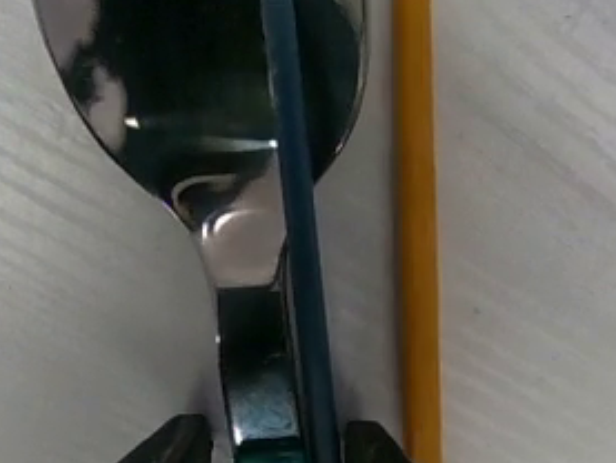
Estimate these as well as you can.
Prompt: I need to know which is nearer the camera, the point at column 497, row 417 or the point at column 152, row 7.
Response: point at column 152, row 7

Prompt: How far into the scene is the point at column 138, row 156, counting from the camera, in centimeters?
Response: 12.0

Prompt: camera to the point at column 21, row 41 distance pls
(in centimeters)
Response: 12.3

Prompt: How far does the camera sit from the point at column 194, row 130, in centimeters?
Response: 11.8

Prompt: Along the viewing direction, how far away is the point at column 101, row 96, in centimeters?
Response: 11.7

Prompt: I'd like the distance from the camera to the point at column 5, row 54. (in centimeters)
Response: 12.3

